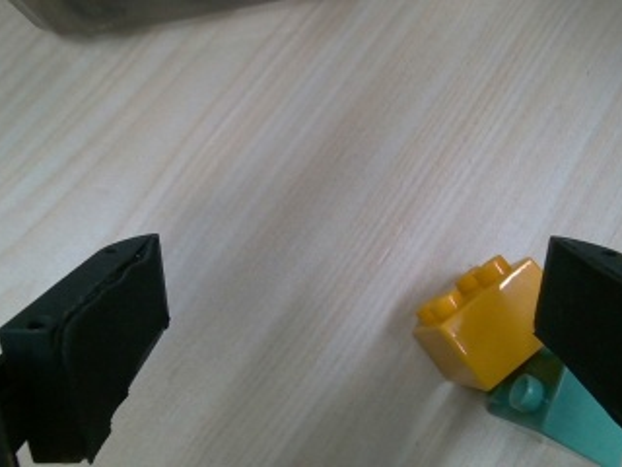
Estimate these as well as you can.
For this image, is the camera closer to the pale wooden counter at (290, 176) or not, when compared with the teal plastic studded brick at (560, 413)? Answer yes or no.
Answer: No
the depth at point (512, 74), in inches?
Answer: Approximately 6 in.
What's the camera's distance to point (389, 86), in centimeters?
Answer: The depth is 16 cm.
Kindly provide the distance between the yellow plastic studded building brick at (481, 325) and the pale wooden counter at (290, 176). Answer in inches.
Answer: Estimated: 3 in.
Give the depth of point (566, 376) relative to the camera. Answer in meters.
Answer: Around 0.10 m.
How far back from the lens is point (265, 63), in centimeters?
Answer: 16 cm, roughly.
